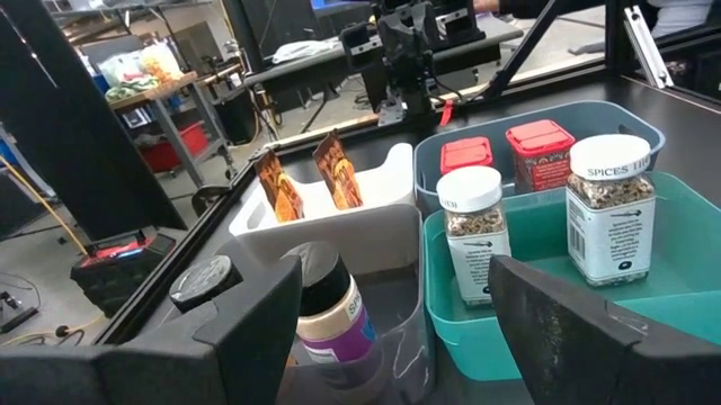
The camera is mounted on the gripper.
Is the red paprika box at (466, 152) leftwards compared to the claw? (yes/no) No
How far apart are the fingertips and the spice packet at (336, 169)? Reply in plain English. Distance from the fingertips to the spice packet at (336, 169): 0.293 metres.
How deep is the red paprika box at (466, 152) relative to the fingertips, in the gripper's pointing direction? Answer in a sentence. In the gripper's forward direction, the gap from the tips to the red paprika box at (466, 152) measures 0.257 metres.
